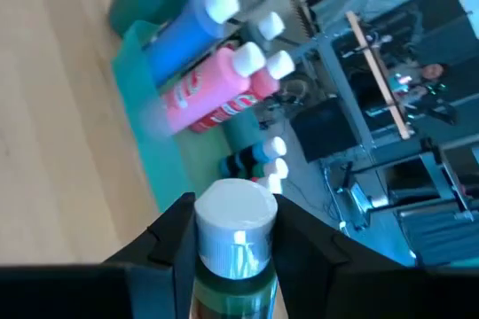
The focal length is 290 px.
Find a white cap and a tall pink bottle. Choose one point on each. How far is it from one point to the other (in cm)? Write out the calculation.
White cap: at (271, 25), depth ≈ 36.1 cm
Tall pink bottle: at (218, 80), depth ≈ 28.5 cm
Gap in the image plane ≈ 11.4 cm
Depth gap = 36.1 - 28.5 = 7.6 cm
Total distance = √(gap in the image plane² + depth gap²) = √(11.4² + 7.6²) = 13.7 cm
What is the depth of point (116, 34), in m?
0.385
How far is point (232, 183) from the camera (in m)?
0.100
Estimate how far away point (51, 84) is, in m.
0.294
